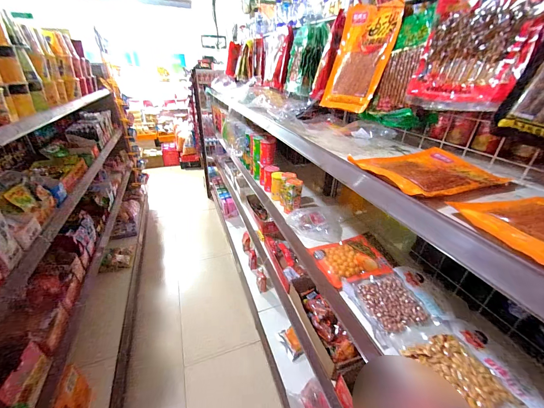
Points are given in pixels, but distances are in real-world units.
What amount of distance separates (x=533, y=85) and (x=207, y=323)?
1724 mm

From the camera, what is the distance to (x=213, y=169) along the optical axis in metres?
2.873

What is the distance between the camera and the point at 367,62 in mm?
720

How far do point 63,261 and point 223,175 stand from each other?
132.3cm

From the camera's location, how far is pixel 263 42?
157.2 centimetres

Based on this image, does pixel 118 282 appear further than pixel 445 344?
Yes

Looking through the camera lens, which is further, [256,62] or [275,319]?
[256,62]

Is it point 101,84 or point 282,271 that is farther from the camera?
point 101,84

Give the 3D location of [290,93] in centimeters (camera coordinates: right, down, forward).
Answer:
(8.6, -49.9, 108.8)

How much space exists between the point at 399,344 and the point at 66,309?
1.168 meters

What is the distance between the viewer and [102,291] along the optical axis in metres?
1.510

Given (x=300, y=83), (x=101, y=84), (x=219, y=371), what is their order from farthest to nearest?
(x=101, y=84)
(x=219, y=371)
(x=300, y=83)

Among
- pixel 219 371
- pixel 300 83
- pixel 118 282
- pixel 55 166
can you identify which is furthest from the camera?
pixel 118 282

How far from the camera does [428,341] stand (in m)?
0.527

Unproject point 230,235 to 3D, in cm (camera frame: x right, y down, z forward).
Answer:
(-35.9, 27.1, 209.3)

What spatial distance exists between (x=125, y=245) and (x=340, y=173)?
1898mm

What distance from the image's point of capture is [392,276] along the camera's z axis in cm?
68.2

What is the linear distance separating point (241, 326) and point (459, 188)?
5.080 ft

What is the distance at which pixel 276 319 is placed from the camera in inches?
54.02

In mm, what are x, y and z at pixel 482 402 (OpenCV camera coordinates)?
(381, 358, 434)

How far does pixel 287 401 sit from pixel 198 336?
0.666 meters

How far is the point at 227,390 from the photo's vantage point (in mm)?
1368

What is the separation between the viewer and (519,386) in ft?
1.506
